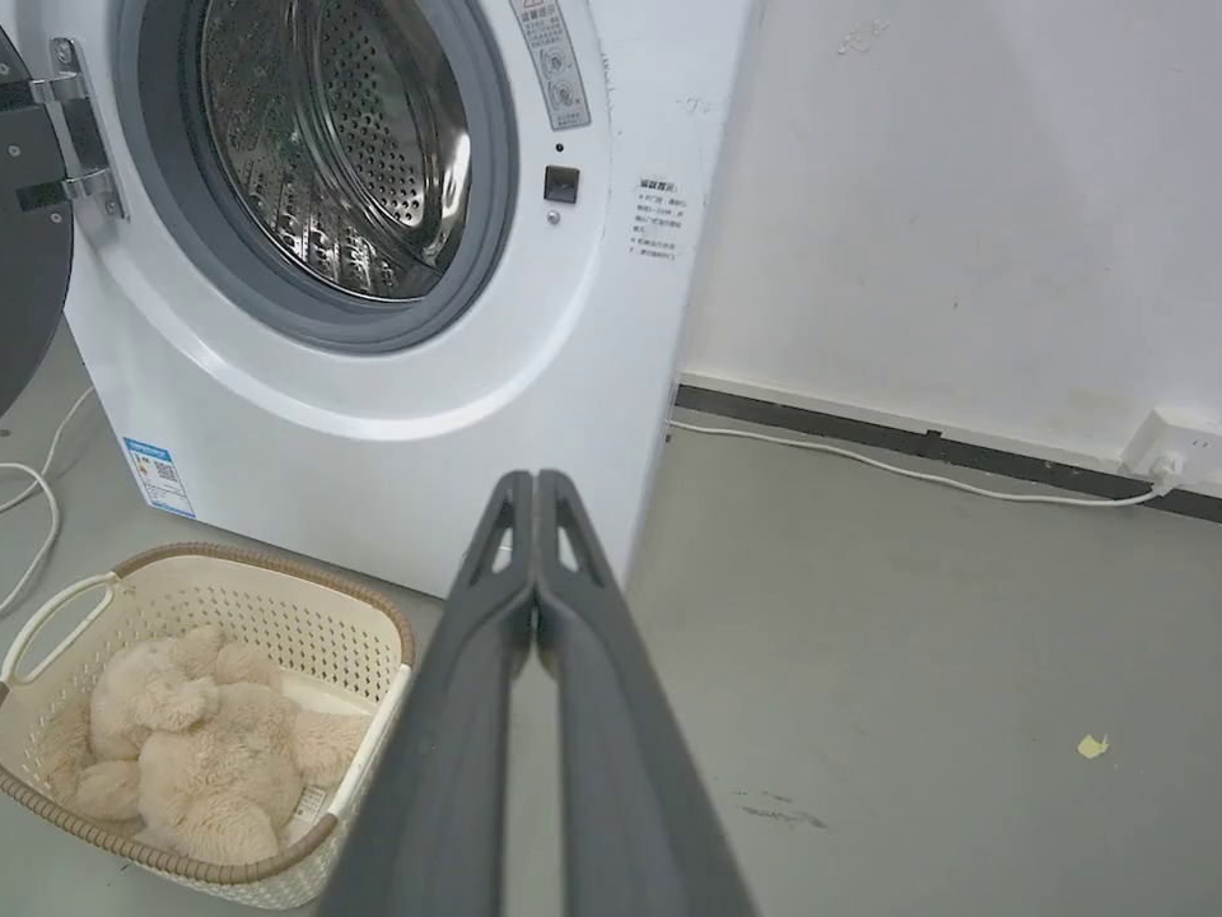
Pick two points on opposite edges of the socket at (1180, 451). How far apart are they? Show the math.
Physical size ≈ 11.2 cm
Edges: (1140, 426), (1210, 470)
Apparent size = √((1210 − 1140)² + (470 − 426)²) = 83 px
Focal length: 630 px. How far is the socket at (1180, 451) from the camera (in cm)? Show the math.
Depth = focal length × physical size / apparent size = 630 × 11.2 / 83 = 85.0 cm
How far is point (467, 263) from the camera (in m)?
0.470
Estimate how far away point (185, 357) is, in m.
0.607
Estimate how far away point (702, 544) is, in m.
0.830
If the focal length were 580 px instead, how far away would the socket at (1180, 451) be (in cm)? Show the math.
Depth = focal length × physical size / apparent size = 580 × 11.2 / 83 = 78.3 cm
